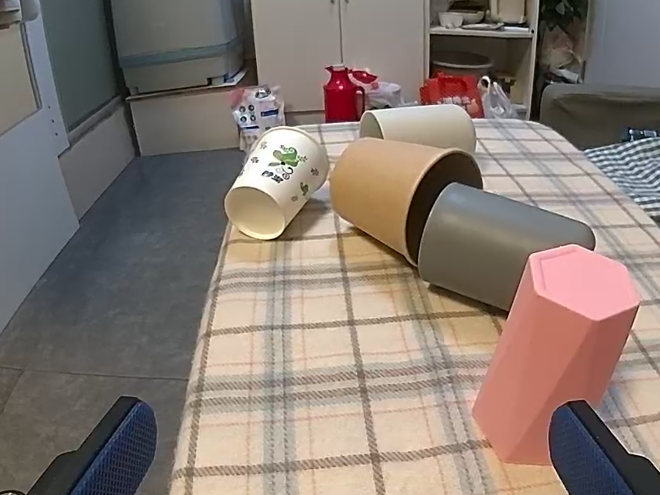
[request] Which statement about distance from the camera is true: the pink hexagonal cup at (571, 318) is nearer or the white patterned cup at (288, 162) is nearer?
[reply] The pink hexagonal cup is nearer
[request] Would the claim 'the white patterned cup at (288, 162) sits to the left of the pink hexagonal cup at (571, 318) from the camera's view' be accurate?
[reply] Yes
[request] Asked to hand over the left-hand one of the two as seen in the picture, which would you give, the brown cup at (384, 184) or the pink hexagonal cup at (571, 318)?
[reply] The brown cup
[request] From the camera's view, is it untrue that the grey cup at (479, 240) is not to the right of the white patterned cup at (288, 162)?
[reply] Yes
[request] Would it be accurate to say the grey cup at (479, 240) is farther from the camera than the pink hexagonal cup at (571, 318)?
[reply] Yes
